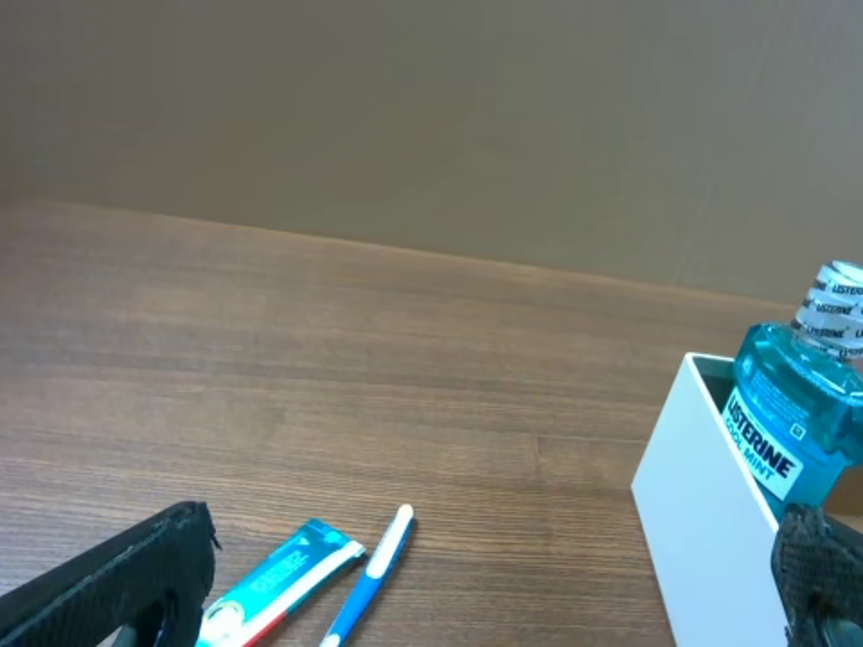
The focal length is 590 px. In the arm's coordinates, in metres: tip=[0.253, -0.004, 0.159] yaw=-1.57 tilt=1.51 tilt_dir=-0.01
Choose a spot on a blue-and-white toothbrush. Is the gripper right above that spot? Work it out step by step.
Blue-and-white toothbrush: pixel (385, 556)
Going straight down, the gripper lands: below the image
Offset right in the image: about -0.024 m
Offset up in the image: about 0.119 m
Image right, in the arm's axes = (cos(yaw), sin(yaw)) = (cos(-1.57), sin(-1.57)) = (0.001, -1.000)
Image up, in the arm's axes = (-sin(yaw), cos(yaw)) = (1.000, 0.001)
Move = offset right * image right + offset up * image up = -0.024 * (0.001, -1.000) + 0.119 * (1.000, 0.001) = (0.119, 0.024) m
Target = tip + move = (0.253, -0.004) + (0.119, 0.024) = (0.372, 0.020) m
Length of the move = sqrt(0.119^2 + 0.024^2) = 0.121 m
Lined up (within 0.02 m)? 0.121 >= 0.02, so no
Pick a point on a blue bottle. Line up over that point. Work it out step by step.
Blue bottle: pixel (806, 412)
Going straight down, the gripper lands: below the image
Offset right in the image: about 0.145 m
Offset up in the image: about 0.134 m
Image right, in the arm's axes = (cos(yaw), sin(yaw)) = (cos(-1.57), sin(-1.57)) = (0.001, -1.000)
Image up, in the arm's axes = (-sin(yaw), cos(yaw)) = (1.000, 0.001)
Move = offset right * image right + offset up * image up = 0.145 * (0.001, -1.000) + 0.134 * (1.000, 0.001) = (0.134, -0.145) m
Target = tip + move = (0.253, -0.004) + (0.134, -0.145) = (0.387, -0.149) m
Length of the move = sqrt(0.134^2 + (-0.145)^2) = 0.197 m
Lined up to begin with (within 0.02 m)? 0.197 >= 0.02, so no
